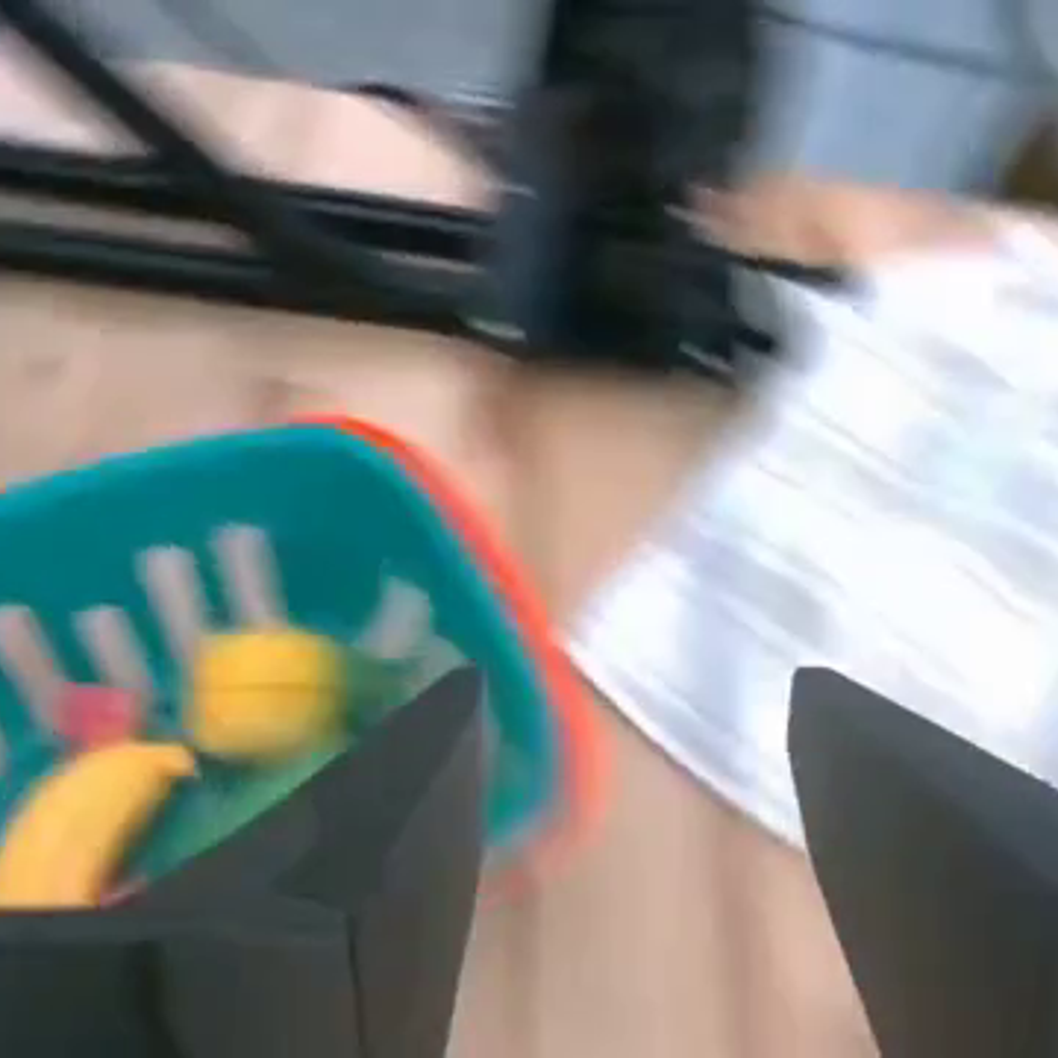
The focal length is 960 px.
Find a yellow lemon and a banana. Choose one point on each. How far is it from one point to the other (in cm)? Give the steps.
Yellow lemon: at (265, 674), depth ≈ 32.8 cm
Banana: at (89, 806), depth ≈ 29.9 cm
Offset across the image ≈ 6.1 cm
Depth offset = 32.8 - 29.9 = 2.9 cm
Total distance = sqrt(offset across the image^2 + depth offset^2) = sqrt(6.1^2 + 2.9^2) = 6.8 cm
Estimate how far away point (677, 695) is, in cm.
39.1
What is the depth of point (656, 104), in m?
0.374
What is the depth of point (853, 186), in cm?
60.9
